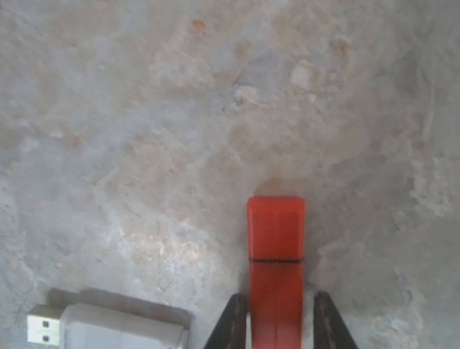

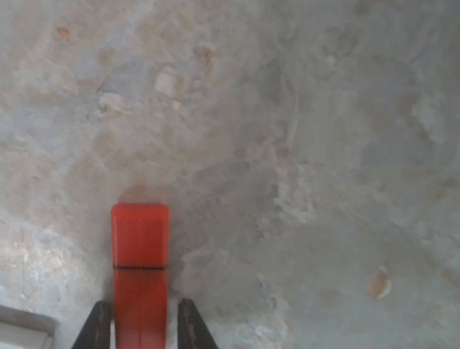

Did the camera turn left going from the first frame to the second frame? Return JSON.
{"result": "no"}
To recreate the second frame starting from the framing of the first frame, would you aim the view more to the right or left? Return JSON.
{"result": "right"}
